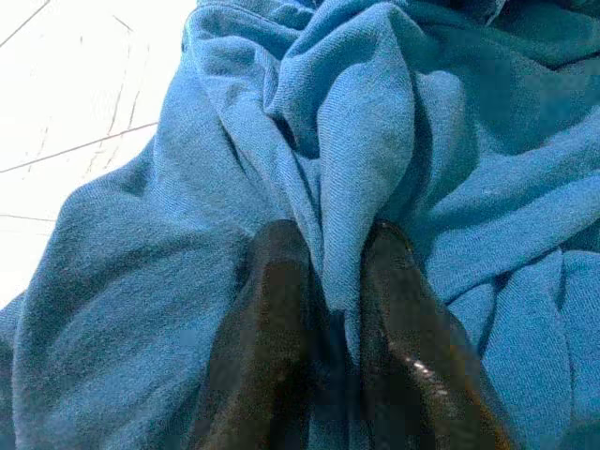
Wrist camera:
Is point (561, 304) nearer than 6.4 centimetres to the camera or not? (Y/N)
N
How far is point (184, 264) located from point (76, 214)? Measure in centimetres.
2.9 centimetres
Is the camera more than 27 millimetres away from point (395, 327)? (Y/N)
Y
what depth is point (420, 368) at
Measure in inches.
2.2 inches
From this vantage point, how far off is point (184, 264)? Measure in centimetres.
8.9 centimetres
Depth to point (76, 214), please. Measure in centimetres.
9.1 centimetres
